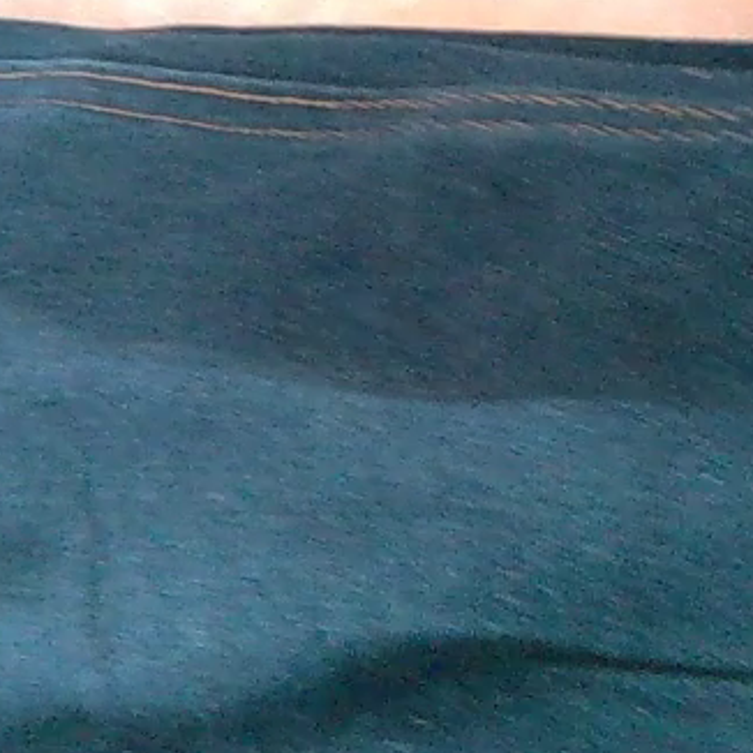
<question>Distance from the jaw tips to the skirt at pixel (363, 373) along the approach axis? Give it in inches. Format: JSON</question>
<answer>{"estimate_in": 2.8}</answer>
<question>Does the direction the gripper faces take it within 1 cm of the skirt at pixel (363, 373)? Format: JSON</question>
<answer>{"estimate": false}</answer>
